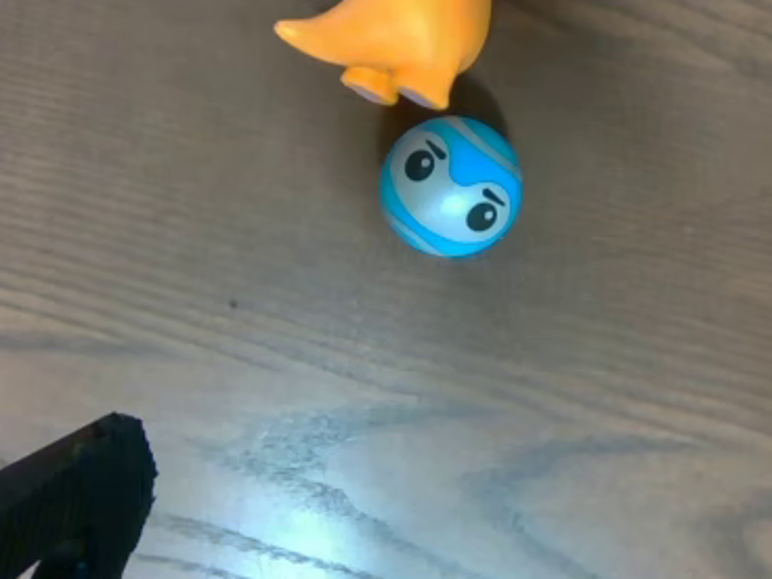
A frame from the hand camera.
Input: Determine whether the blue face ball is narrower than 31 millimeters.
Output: No.
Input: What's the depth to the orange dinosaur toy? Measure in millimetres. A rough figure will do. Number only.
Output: 266
